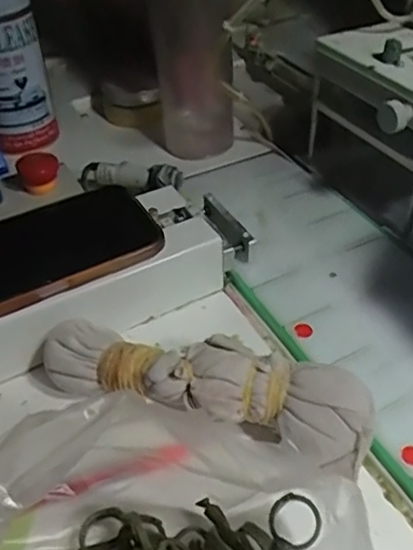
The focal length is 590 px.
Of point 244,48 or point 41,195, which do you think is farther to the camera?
point 244,48

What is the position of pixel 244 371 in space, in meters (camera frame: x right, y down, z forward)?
(0.019, 0.049, 0.301)

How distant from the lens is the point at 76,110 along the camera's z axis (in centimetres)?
59.8

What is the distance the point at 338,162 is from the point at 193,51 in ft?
0.523

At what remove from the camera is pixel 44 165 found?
0.424 meters

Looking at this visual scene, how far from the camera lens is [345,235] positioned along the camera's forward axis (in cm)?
42.5

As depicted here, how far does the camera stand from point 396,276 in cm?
38.9

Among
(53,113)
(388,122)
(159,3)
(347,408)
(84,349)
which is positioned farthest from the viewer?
(53,113)

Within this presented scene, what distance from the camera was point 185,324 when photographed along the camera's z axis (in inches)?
15.28

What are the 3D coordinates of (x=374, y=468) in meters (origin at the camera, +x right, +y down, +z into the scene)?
(0.085, 0.098, 0.301)

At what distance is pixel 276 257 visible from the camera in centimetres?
40.5

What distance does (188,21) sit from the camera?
46.5 cm

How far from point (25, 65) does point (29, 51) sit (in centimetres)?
1.5

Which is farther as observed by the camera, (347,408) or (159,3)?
(159,3)

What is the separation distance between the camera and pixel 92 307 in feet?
1.153

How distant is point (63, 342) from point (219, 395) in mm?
93

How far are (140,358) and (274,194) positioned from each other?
20.5 cm

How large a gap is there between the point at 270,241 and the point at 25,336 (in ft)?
0.580

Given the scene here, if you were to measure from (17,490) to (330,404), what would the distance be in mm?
142

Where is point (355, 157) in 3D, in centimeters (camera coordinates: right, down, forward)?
(13.0, -10.2, 50.4)

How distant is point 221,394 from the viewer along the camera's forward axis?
29.4 centimetres

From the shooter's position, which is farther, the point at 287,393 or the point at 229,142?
the point at 229,142

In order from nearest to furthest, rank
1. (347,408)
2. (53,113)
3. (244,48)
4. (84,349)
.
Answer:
(347,408) < (84,349) < (53,113) < (244,48)
